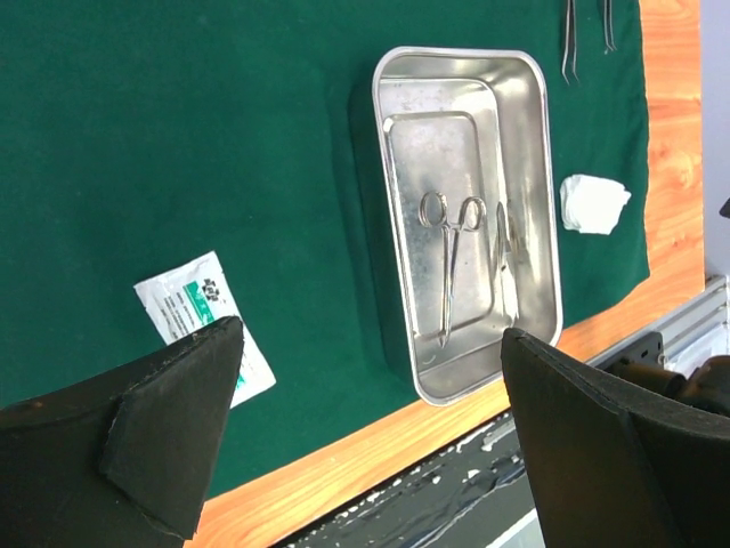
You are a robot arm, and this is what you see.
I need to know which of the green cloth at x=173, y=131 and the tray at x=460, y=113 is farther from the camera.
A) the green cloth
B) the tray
B) the tray

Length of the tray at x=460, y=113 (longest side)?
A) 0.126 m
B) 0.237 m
B) 0.237 m

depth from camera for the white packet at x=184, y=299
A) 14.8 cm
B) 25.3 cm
B) 25.3 cm

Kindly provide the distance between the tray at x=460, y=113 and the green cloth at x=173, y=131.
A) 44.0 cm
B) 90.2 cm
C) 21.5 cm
C) 21.5 cm

